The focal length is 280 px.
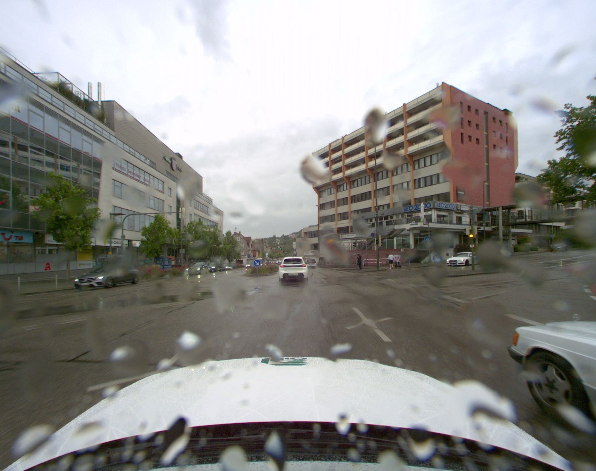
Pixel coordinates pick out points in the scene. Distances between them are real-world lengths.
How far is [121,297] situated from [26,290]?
10664 millimetres

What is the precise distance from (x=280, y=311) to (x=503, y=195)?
6837 cm

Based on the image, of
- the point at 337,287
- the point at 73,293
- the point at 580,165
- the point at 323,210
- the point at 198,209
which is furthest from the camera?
the point at 323,210

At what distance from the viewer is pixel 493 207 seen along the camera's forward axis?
5345 cm

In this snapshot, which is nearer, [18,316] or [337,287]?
[18,316]

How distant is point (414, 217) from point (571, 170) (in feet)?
107

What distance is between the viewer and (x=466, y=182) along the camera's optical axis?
52.9 metres

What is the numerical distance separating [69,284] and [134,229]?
23.0 metres

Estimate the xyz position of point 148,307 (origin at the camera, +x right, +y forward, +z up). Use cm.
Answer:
(-469, 835, -221)

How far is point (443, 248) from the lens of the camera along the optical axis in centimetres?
4290

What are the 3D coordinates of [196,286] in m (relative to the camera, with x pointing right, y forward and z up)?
(-5.47, 14.61, -2.70)

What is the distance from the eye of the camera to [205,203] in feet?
256

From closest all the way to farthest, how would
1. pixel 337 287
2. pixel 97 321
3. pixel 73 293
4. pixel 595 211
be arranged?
1. pixel 97 321
2. pixel 337 287
3. pixel 73 293
4. pixel 595 211

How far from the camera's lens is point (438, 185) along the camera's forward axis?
53271 millimetres

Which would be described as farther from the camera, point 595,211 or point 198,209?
point 198,209

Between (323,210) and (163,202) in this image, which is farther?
(323,210)

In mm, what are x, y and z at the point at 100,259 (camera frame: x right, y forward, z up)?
(-26681, 36031, -3123)

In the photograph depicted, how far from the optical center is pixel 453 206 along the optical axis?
49.5m

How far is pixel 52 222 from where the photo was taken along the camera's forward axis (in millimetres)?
23123

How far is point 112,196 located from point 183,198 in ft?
87.6

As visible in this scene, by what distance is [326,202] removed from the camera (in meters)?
79.5

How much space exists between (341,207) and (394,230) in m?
29.2

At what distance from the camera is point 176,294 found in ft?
38.0
